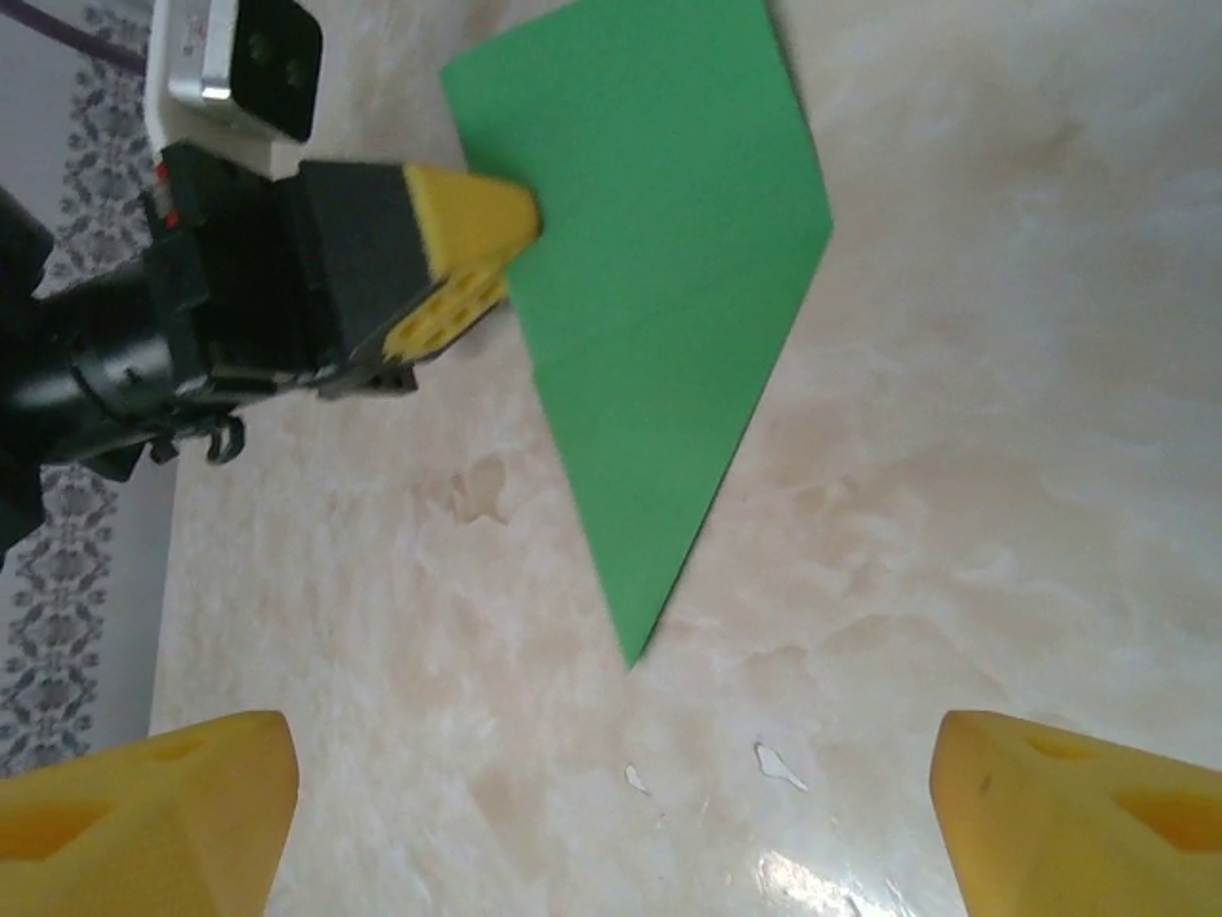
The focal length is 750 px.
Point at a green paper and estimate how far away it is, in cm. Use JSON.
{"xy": [652, 123], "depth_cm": 21.5}
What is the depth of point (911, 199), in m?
0.17
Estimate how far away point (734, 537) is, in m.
0.20
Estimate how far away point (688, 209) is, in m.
0.21
